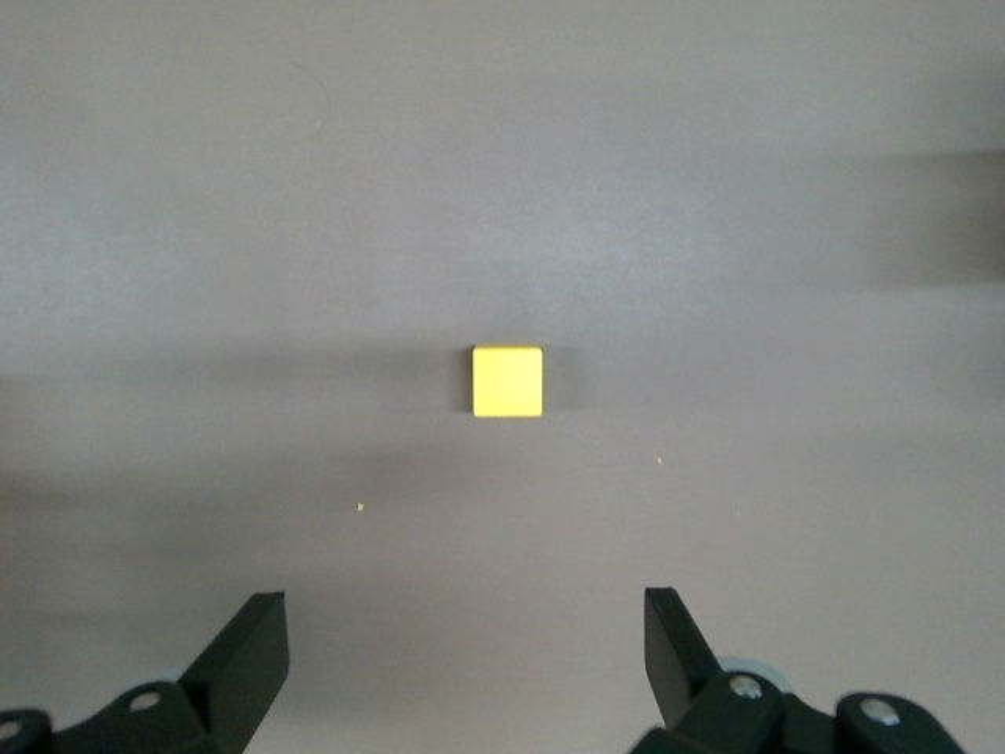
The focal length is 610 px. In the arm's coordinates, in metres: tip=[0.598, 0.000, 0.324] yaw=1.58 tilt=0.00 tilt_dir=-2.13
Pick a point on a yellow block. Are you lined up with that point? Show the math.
Yellow block: pixel (507, 388)
Spot straight below the gripper: (488, 418)
Error right in the image ≈ 0.014 m
Error up in the image ≈ 0.022 m
Image right, in the arm's axes = (cos(yaw), sin(yaw)) = (cos(1.58), sin(1.58)) = (-0.009, 1.000)
Image up, in the arm's axes = (-sin(yaw), cos(yaw)) = (-1.000, -0.009)
Move = error right × image right + error up × image up = 0.014 × (-0.009, 1.000) + 0.022 × (-1.000, -0.009) = (-0.022, 0.014) m
New position = tip + move = (0.598, 0.000) + (-0.022, 0.014) = (0.576, 0.014) m
Length of the move = √((-0.022)² + 0.014²) = 0.026 m
Lined up (within 0.02 m)? 0.026 ≥ 0.02, so no
